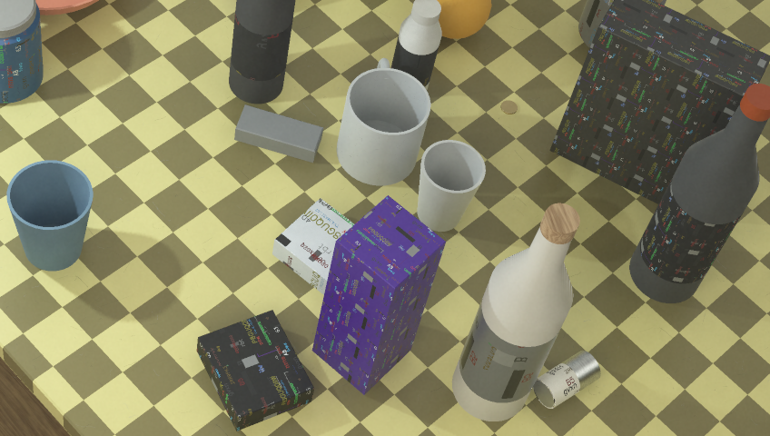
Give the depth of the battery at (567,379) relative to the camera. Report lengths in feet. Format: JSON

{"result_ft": 4.9}

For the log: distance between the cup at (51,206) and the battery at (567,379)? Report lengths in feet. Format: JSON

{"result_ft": 1.8}

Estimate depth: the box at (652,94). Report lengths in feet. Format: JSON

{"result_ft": 5.1}

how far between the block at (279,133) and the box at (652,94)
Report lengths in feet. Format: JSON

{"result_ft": 1.3}

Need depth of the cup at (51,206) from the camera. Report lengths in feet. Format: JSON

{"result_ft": 5.0}

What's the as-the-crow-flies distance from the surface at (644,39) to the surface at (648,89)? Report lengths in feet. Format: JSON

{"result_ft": 0.2}

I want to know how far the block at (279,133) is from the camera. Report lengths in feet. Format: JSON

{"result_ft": 5.4}

